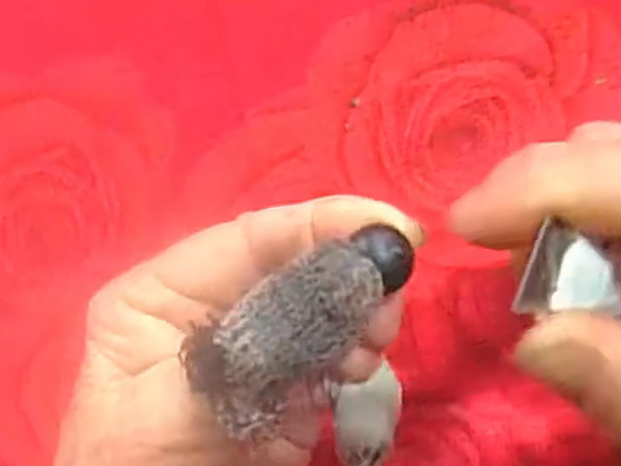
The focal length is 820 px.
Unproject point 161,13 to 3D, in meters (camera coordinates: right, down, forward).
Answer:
(-0.050, -0.074, 0.275)

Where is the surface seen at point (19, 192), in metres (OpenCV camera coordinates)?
(-0.101, -0.014, 0.285)

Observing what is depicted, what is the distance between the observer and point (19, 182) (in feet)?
0.93

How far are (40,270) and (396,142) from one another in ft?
0.43

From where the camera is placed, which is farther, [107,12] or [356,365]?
[107,12]

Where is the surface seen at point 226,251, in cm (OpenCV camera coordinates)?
(-2.1, 0.4, 20.4)

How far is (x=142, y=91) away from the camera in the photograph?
0.913 feet

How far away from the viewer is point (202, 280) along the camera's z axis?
203 mm

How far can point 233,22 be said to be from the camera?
27.5 centimetres

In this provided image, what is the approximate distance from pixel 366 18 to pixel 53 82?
110mm

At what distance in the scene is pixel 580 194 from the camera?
0.513 feet

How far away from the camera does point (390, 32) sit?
274 millimetres

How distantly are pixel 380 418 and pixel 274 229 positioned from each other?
53mm

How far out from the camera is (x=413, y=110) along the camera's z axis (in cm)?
27.5

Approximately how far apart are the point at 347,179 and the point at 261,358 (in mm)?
111

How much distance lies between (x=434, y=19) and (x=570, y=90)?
0.05 m

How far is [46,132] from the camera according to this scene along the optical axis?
0.28 metres

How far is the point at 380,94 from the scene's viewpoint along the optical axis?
0.28 m

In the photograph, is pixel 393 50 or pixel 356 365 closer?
pixel 356 365

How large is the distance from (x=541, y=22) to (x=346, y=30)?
0.06 m
